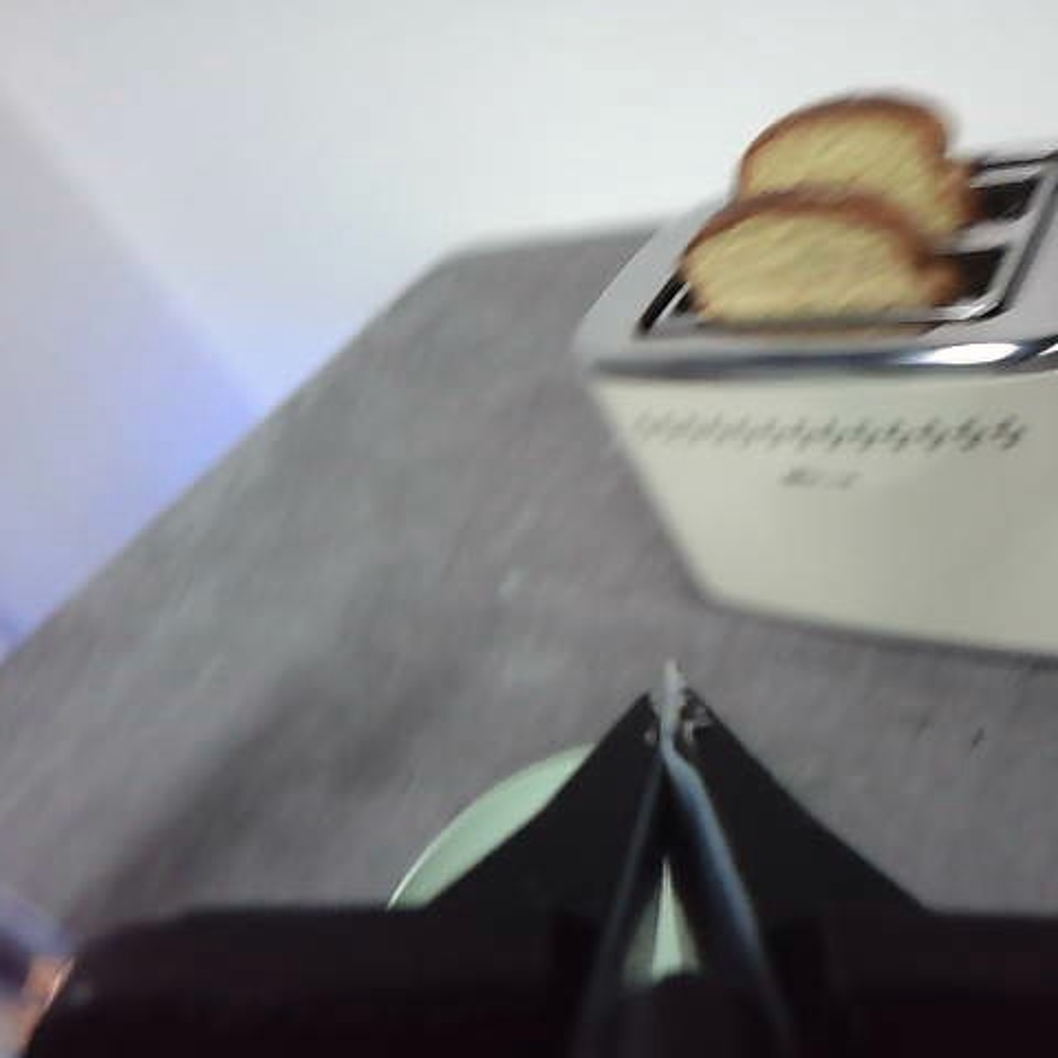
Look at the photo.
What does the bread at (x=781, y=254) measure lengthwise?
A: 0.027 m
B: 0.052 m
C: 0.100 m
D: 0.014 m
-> C
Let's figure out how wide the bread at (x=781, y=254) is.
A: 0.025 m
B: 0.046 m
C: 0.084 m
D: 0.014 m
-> B
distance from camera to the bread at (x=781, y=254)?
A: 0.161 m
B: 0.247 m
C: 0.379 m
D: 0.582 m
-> C
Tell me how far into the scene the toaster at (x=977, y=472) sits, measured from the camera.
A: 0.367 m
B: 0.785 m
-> A
